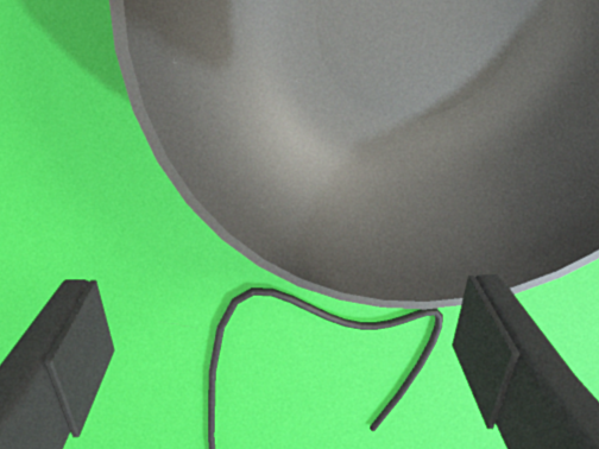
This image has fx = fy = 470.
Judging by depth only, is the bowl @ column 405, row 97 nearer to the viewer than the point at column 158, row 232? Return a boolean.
True
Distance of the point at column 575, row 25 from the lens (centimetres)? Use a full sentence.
In this image, the depth of the point at column 575, row 25 is roughly 14.0 cm.
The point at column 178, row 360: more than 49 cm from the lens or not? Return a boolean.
False
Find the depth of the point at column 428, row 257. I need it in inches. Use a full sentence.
The point at column 428, row 257 sits 6.1 in from the camera.
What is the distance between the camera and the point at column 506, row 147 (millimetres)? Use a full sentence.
The point at column 506, row 147 is at a depth of 156 mm.
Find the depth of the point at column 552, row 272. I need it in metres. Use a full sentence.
The point at column 552, row 272 is at a depth of 0.140 m.
